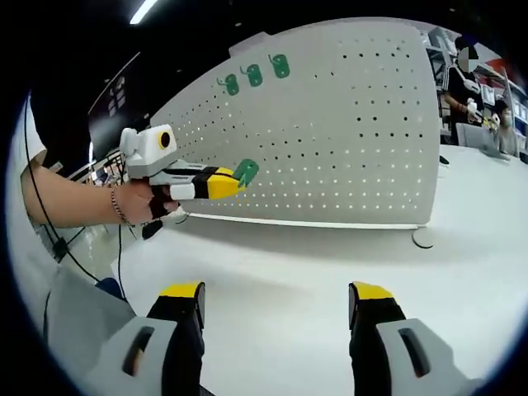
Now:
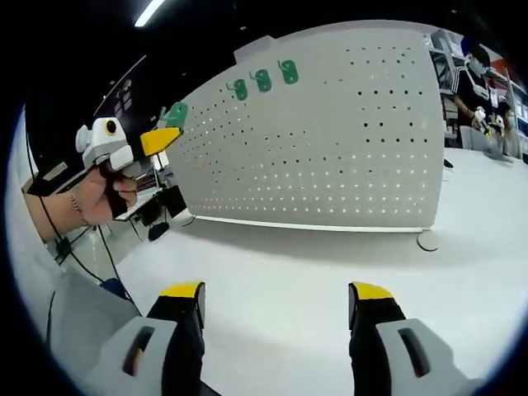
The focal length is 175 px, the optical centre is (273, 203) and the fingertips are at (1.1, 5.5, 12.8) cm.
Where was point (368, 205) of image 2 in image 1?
[362, 200]
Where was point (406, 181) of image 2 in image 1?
[400, 176]
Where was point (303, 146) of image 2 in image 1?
[295, 141]
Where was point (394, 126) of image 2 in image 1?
[388, 120]
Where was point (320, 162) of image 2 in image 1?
[312, 157]
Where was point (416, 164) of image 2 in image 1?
[411, 159]
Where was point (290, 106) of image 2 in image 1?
[282, 100]
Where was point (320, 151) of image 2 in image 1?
[312, 146]
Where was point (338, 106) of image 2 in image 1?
[331, 100]
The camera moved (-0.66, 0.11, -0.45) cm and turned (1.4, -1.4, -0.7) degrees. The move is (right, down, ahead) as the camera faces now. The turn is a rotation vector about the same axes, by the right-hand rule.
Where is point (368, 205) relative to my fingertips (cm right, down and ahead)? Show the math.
In image 1: (362, 200)
Lens distortion: too large to triangulate
Depth by eye ≈ 28.9 cm
Right of the camera ≈ 17.4 cm
Down from the camera ≈ 0.4 cm
From the fingertips = (right, down, depth) - fingertips = (17.4, 0.4, 28.9) - (1.1, 5.5, 12.8) = (16.3, -5.1, 16.1) cm
Between the fingers? no
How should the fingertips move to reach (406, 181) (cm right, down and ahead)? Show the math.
In image 1: (400, 176)
Lens distortion: too large to triangulate
Depth by eye ≈ 23.3 cm
Right of the camera ≈ 22.5 cm
Down from the camera ≈ -3.6 cm
From the fingertips = (right, down, depth) - fingertips = (22.5, -3.6, 23.3) - (1.1, 5.5, 12.8) = (21.4, -9.1, 10.5) cm
Between the fingers? no
